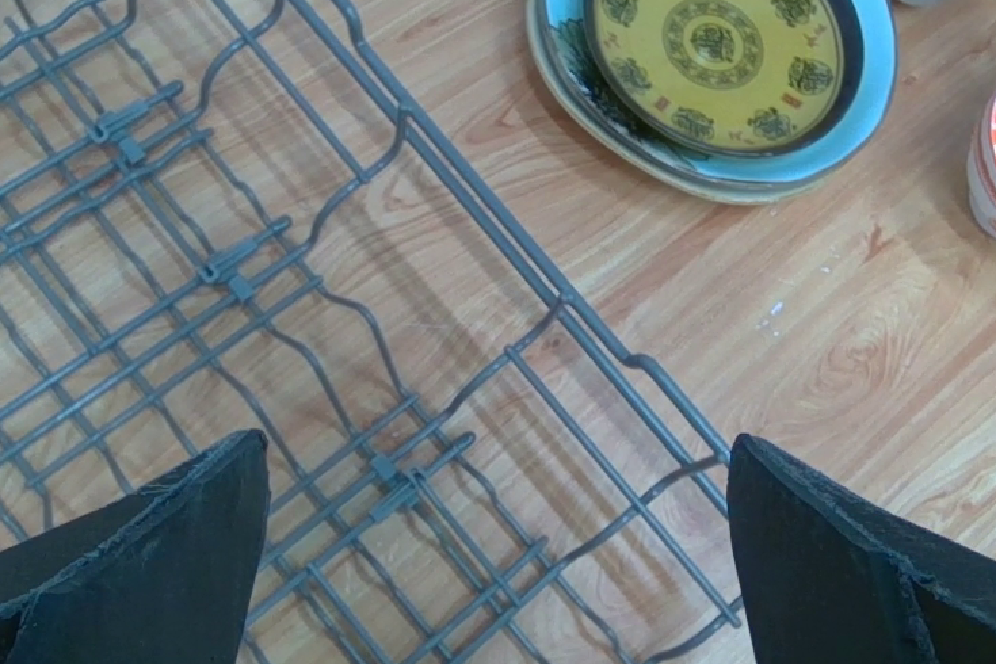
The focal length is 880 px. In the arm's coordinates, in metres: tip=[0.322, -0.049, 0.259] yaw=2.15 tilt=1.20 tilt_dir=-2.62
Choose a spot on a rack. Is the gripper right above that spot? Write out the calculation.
Rack: pixel (499, 465)
Where the gripper would land: (419, 572)
Gap right in the image ≈ 0.035 m
Gap up in the image ≈ 0.049 m
Image right, in the arm's axes = (cos(yaw), sin(yaw)) = (cos(2.15), sin(2.15)) = (-0.547, 0.837)
Image up, in the arm's axes = (-sin(yaw), cos(yaw)) = (-0.837, -0.547)
Move = gap right * image right + gap up * image up = 0.035 * (-0.547, 0.837) + 0.049 * (-0.837, -0.547) = (-0.060, 0.002) m
Target = tip + move = (0.322, -0.049) + (-0.060, 0.002) = (0.262, -0.047) m
Length of the move = sqrt((-0.060)^2 + 0.002^2) = 0.060 m
Lined up (within 0.02 m)? 0.060 >= 0.02, so no
